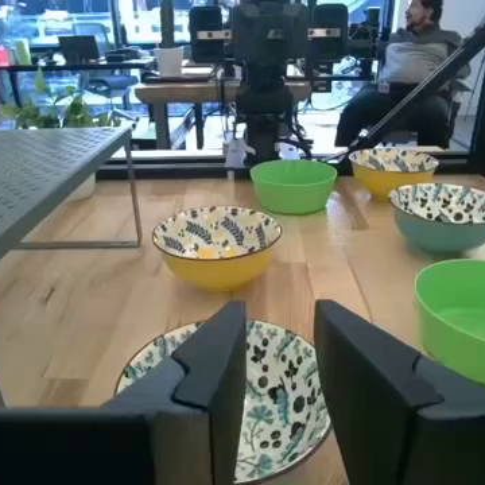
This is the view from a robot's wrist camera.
> In this image, how far are the gripper's fingertips from the yellow-patterned bowl seen at (214,241)? I need it in centimetres.
around 35.7 centimeters
